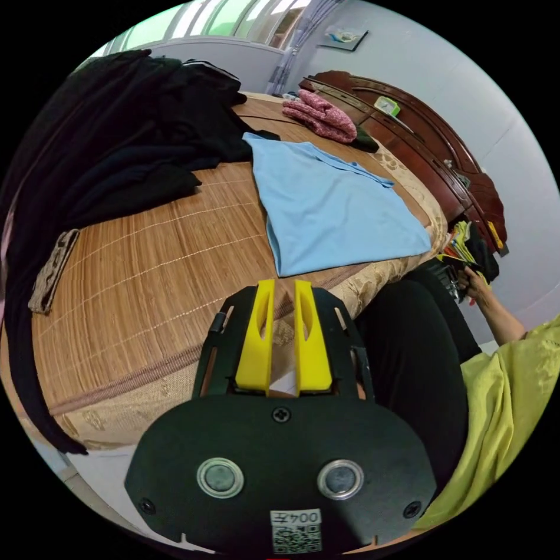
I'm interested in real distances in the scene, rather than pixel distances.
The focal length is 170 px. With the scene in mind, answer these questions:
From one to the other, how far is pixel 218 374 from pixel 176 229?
0.215 m

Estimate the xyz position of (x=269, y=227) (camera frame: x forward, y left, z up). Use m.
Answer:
(0.256, 0.016, 0.083)

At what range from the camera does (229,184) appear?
10.95 inches

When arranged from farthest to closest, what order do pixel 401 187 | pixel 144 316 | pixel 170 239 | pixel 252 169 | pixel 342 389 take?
pixel 401 187 > pixel 252 169 > pixel 170 239 > pixel 144 316 > pixel 342 389

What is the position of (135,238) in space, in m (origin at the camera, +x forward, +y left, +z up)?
(0.175, 0.201, 0.060)

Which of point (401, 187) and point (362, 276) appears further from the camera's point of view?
point (401, 187)

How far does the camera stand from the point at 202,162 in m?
0.272

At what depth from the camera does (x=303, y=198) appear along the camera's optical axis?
29.8 centimetres

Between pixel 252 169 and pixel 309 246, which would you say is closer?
pixel 309 246

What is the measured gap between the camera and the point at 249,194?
0.281 meters

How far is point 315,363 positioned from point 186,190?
0.292 m

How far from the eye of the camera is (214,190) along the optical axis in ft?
0.845

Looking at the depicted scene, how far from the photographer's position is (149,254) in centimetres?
17.3

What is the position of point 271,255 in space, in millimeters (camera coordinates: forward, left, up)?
(235, 12, 35)

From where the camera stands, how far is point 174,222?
20.6 cm

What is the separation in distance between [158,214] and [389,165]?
1.281 metres

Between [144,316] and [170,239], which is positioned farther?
[170,239]

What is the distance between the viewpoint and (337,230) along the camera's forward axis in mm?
291

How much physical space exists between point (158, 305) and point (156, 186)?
19.2 centimetres

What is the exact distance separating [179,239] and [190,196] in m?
0.095

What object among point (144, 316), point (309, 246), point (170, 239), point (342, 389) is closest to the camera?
point (342, 389)

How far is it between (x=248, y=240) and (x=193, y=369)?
0.179 m

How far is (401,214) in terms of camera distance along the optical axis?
481mm
